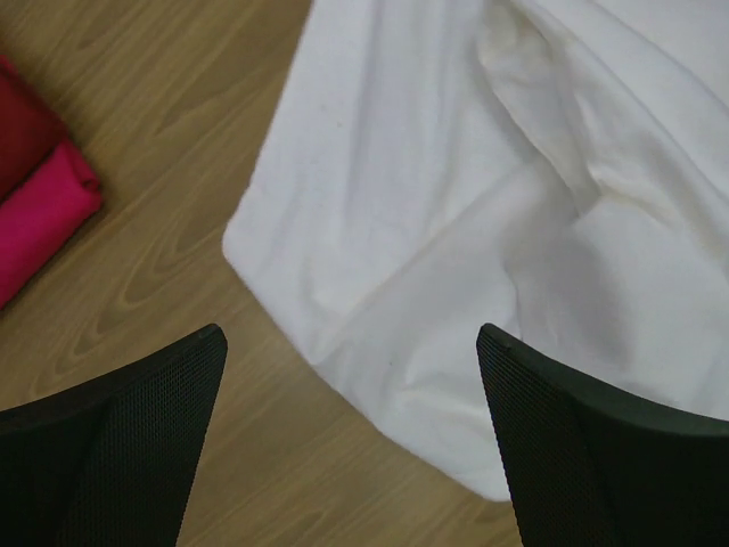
hmm, the white cloth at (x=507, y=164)... left of my hand or right?
=> For the white cloth, it's right.
After a 10in push forward along its pointing axis, is the end effector still shy of the white cloth? Write 1 for yes and 0 for no.
=> 0
